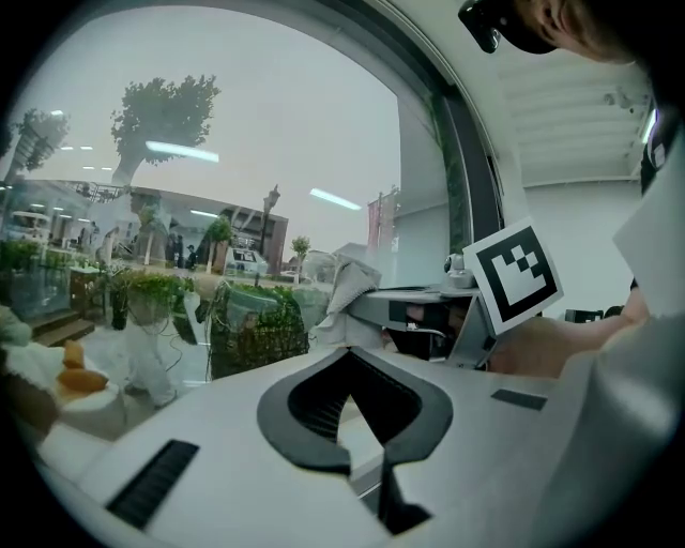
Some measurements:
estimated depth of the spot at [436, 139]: 0.763m
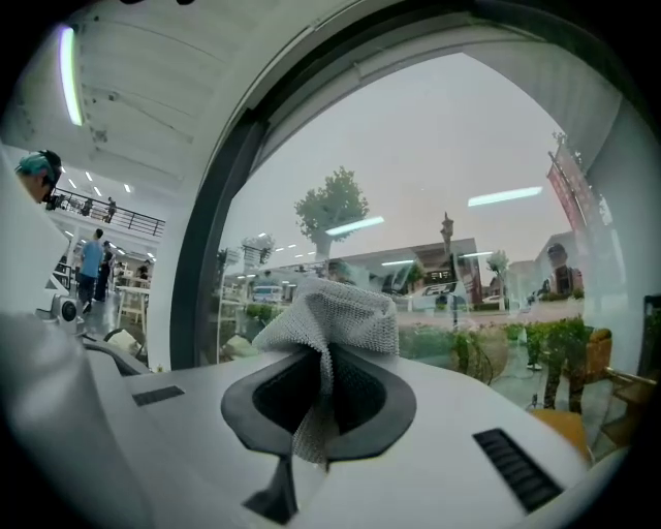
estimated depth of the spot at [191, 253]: 0.599m
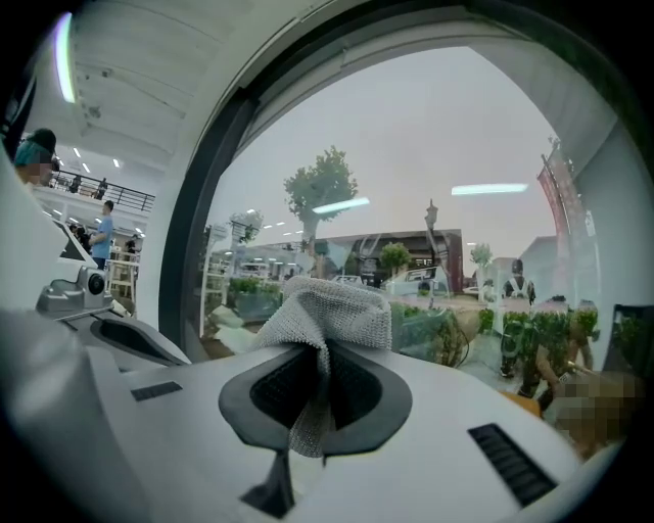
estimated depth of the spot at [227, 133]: 0.756m
